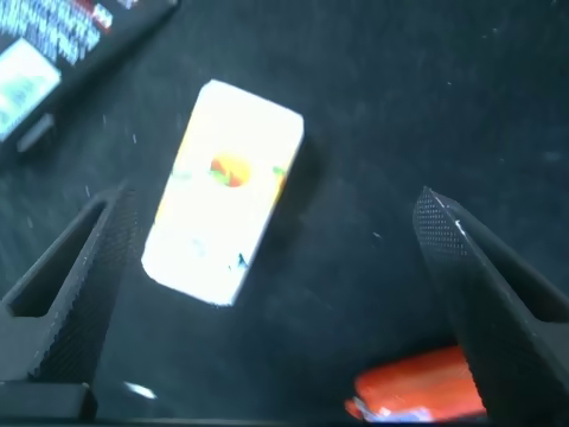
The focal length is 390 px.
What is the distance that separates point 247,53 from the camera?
170mm

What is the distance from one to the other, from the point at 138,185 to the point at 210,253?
0.063 metres

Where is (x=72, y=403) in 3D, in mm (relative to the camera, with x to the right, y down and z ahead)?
(-34, 31, 59)

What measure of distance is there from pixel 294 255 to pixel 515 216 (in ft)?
0.328

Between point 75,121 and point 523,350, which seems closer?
point 523,350

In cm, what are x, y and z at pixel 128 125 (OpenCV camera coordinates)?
(-7.5, -4.2, 17.9)

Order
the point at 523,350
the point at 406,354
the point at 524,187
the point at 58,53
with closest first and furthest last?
the point at 523,350
the point at 58,53
the point at 524,187
the point at 406,354

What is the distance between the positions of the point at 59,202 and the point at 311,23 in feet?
0.491

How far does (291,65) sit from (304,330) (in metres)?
0.128

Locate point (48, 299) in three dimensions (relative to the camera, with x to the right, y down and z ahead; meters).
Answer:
(-0.053, 0.019, 0.082)

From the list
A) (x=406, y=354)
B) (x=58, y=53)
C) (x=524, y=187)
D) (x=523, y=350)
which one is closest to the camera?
(x=523, y=350)

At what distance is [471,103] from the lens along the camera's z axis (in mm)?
172

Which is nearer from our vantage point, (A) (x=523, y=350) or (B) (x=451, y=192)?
(A) (x=523, y=350)

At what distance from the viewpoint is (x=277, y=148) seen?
5.60 inches

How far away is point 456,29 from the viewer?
0.543 ft

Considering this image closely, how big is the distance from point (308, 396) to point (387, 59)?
6.72 inches

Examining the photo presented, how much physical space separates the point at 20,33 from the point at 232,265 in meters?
0.126

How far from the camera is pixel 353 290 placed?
0.633 feet

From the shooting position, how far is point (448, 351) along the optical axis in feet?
0.609

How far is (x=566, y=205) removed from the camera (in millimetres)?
180

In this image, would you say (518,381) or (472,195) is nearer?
(518,381)

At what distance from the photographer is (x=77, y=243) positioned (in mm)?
94

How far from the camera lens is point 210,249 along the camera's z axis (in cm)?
15.0
